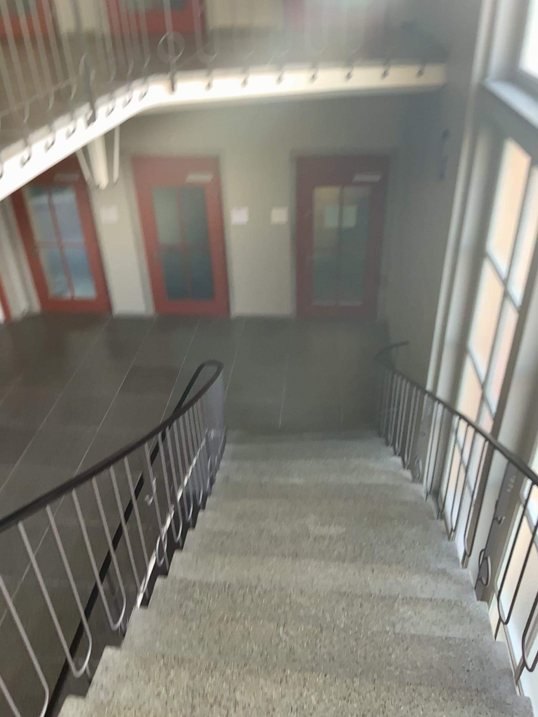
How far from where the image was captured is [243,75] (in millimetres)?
4656

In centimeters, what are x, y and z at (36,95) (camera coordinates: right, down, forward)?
(-120, -134, 307)

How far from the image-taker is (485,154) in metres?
4.18

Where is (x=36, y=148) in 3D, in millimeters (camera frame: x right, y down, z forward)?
(-1258, -1120, 3213)

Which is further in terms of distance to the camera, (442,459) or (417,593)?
(442,459)

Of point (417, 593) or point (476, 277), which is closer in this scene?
point (417, 593)

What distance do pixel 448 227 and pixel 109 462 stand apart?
10.9 ft

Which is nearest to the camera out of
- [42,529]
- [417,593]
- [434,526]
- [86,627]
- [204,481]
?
[42,529]

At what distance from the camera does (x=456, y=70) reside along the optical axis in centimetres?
441

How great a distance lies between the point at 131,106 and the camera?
424cm

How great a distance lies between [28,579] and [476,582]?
2.15 m

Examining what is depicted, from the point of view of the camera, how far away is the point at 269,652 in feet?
7.89

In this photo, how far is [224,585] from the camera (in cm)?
304

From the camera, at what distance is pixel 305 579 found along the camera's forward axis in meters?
3.13

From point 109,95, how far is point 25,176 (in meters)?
1.24

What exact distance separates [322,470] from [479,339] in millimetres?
1637

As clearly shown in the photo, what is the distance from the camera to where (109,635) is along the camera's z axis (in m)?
2.40

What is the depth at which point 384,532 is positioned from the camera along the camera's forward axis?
3.77 metres

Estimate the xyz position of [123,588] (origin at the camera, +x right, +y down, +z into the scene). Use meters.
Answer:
(-0.63, 0.99, 2.56)

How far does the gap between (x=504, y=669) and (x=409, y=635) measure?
0.39 meters

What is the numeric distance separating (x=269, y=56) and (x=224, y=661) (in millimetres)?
4219

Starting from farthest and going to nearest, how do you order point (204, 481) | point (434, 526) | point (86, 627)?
point (204, 481) > point (434, 526) > point (86, 627)
